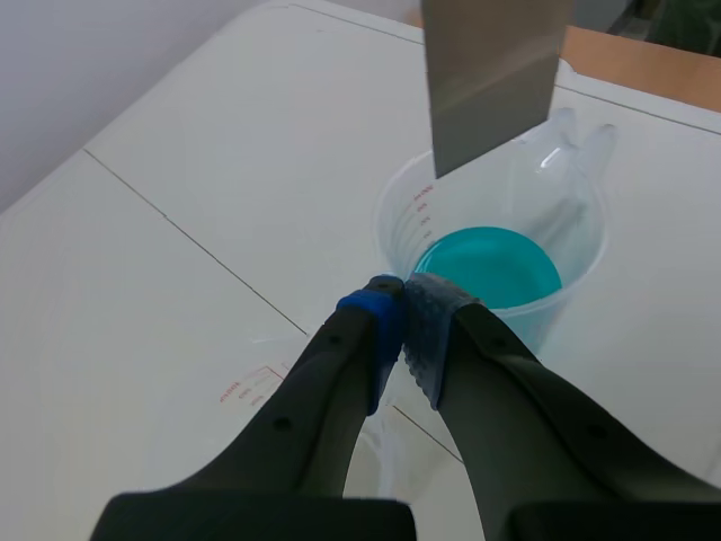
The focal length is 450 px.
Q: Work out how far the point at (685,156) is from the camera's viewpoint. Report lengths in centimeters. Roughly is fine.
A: 28 centimeters
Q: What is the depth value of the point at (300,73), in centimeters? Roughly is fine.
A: 42 centimeters
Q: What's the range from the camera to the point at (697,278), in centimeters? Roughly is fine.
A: 24 centimeters
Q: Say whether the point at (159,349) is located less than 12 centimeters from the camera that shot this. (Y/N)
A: N
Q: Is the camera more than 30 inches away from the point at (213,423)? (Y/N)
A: N
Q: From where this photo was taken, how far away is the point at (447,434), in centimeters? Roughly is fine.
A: 23 centimeters
